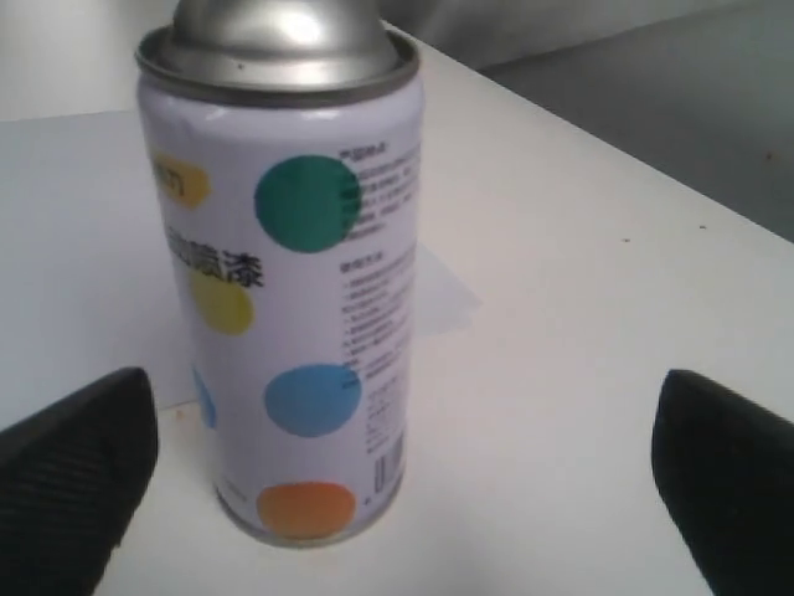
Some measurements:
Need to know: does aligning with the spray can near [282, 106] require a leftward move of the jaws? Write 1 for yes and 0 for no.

1

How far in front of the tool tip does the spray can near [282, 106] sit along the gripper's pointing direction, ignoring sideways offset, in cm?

The spray can near [282, 106] is 1.1 cm ahead.

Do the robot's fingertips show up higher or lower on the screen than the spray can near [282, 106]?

The robot's fingertips are lower in the photo.

